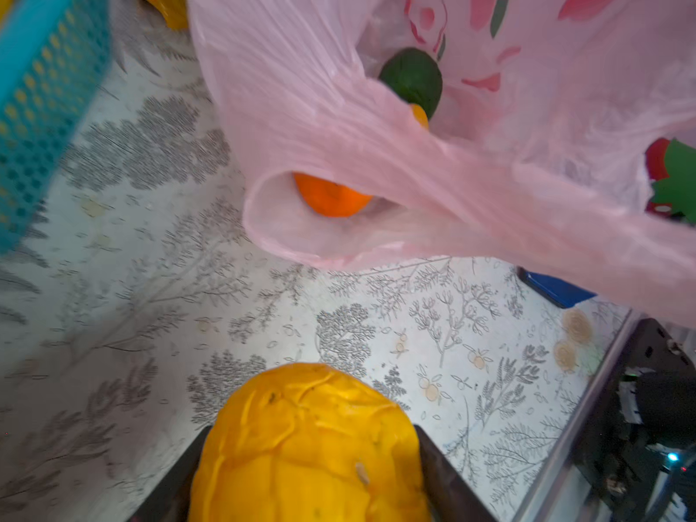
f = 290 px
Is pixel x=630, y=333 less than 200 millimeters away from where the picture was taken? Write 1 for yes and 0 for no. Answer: 0
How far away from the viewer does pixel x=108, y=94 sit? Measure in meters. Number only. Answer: 0.235
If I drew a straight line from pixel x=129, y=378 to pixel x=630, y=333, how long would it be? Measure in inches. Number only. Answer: 19.6
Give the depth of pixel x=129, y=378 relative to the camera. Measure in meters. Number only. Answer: 0.177
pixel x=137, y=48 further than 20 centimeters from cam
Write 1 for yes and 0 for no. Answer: 1
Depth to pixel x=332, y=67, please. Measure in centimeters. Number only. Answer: 12.2
